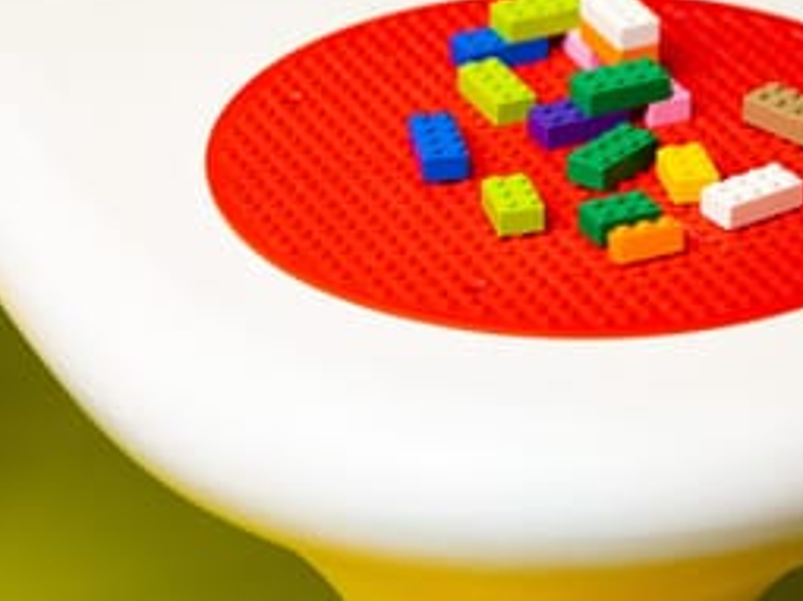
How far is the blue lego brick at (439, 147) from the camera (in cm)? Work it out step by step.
Edge pixels: (439, 112), (439, 184)
Real size ≈ 2.3 cm
Size in the image = 184 − 112 = 72 px
Focal length ≈ 4680 px
Distance = focal length × real size ÷ size in the image = 4680 × 2.3 ÷ 72 = 149.5 cm
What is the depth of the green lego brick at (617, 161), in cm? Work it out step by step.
Edge pixels: (571, 181), (654, 134)
Real size ≈ 3.1 cm
Size in the image = √((654 − 571)² + (181 − 134)²) = 95 px
Distance = focal length × real size ÷ size in the image = 4680 × 3.1 ÷ 95 = 152.7 cm
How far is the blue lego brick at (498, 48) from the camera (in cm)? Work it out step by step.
Edge pixels: (449, 46), (550, 47)
Real size ≈ 3.4 cm
Size in the image = √((550 − 449)² + (47 − 46)²) = 101 px
Distance = focal length × real size ÷ size in the image = 4680 × 3.4 ÷ 101 = 157.5 cm
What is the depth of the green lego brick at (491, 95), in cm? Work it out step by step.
Edge pixels: (462, 64), (523, 121)
Real size ≈ 2.8 cm
Size in the image = √((523 − 462)² + (121 − 64)²) = 83 px
Distance = focal length × real size ÷ size in the image = 4680 × 2.8 ÷ 83 = 157.9 cm
